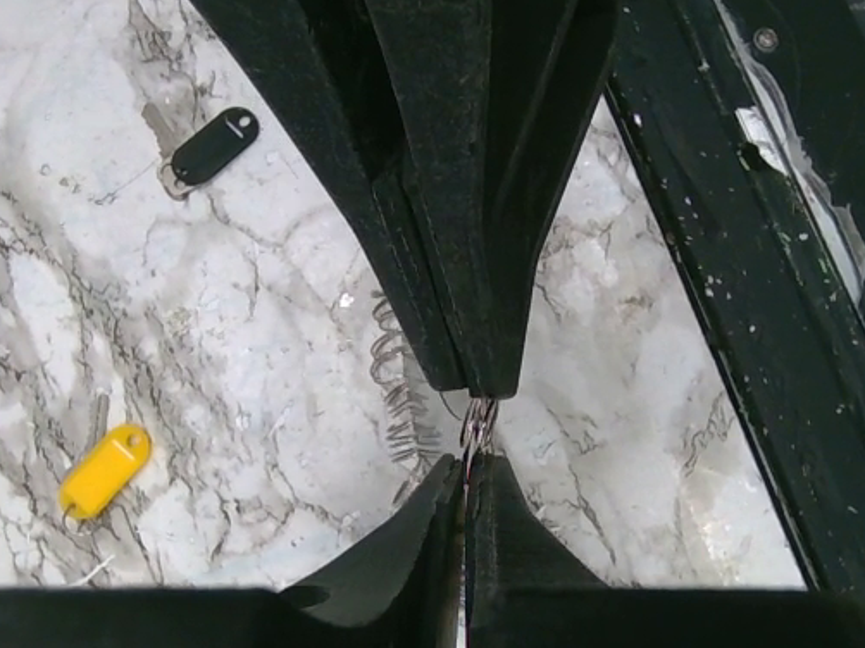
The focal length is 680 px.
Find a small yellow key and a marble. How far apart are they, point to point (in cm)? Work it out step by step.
Small yellow key: pixel (121, 455), depth ≈ 30.6 cm
Marble: pixel (212, 311), depth ≈ 31.9 cm
Difference across the image ≈ 7.7 cm
Depth difference = 31.9 - 30.6 = 1.3 cm
Straight-line distance = sqrt(difference across the image^2 + depth difference^2) = sqrt(7.7^2 + 1.3^2) = 7.8 cm
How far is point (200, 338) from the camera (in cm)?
31.7
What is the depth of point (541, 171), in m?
0.12
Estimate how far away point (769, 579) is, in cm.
29.6
